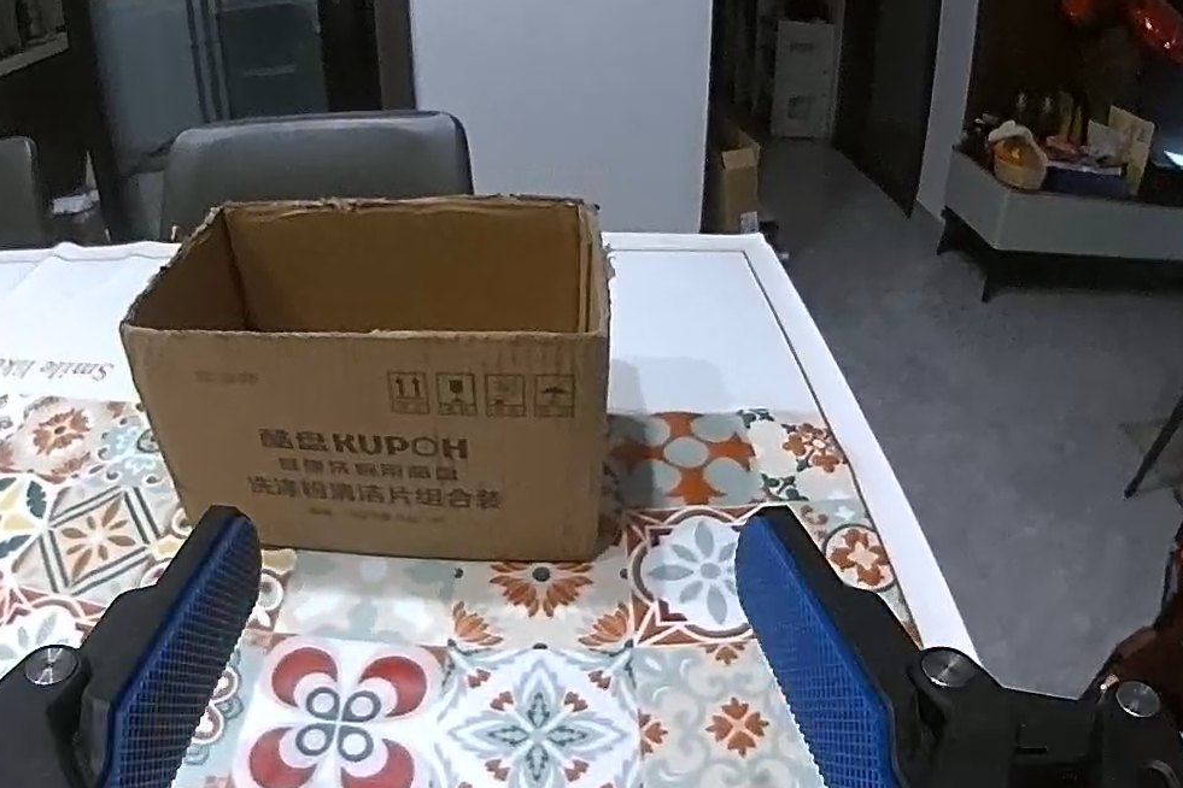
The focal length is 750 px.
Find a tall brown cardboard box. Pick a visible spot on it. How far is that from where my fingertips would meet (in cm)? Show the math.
Where the fingertips would meet: at (504, 513), depth: about 12.9 cm
Tall brown cardboard box: at (382, 378), depth: about 31.8 cm
Ahead = object depth - fingertip depth = 31.8 - 12.9 = 18.9 cm
Right of the fingertips: about -5.1 cm
Down from the fingertips: about -0.6 cm
Total distance = sqrt(ahead^2 + right^2 + down^2) = sqrt(18.9^2 + (-5.1)^2 + (-0.6)^2) = 19.6 cm
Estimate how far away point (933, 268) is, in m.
2.175
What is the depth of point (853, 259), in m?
2.239
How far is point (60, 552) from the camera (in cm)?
38.2
